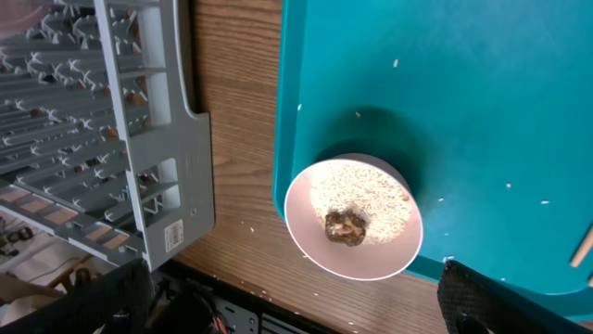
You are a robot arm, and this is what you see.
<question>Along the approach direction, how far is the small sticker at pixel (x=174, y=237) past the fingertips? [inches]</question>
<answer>8.0 inches</answer>
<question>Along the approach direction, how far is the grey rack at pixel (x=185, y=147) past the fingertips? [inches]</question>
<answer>9.0 inches</answer>
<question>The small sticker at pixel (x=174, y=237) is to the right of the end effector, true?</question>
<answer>nope</answer>
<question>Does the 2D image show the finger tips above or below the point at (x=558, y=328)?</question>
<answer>above</answer>
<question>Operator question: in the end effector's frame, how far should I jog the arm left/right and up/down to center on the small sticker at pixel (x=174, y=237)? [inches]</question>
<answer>5.4 inches left, 5.7 inches down</answer>
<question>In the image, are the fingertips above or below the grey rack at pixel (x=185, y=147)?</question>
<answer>below</answer>
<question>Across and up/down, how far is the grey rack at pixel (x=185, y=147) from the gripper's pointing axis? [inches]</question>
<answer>4.6 inches left, 1.8 inches down</answer>
